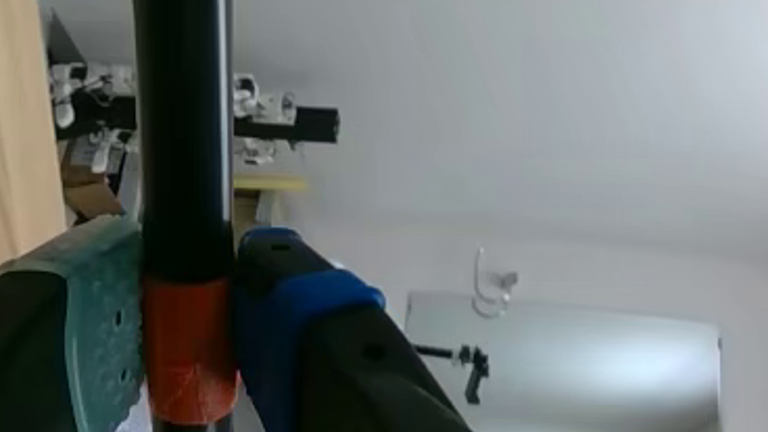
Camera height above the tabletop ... 32.7 centimeters.
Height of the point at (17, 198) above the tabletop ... 0.0 centimeters.
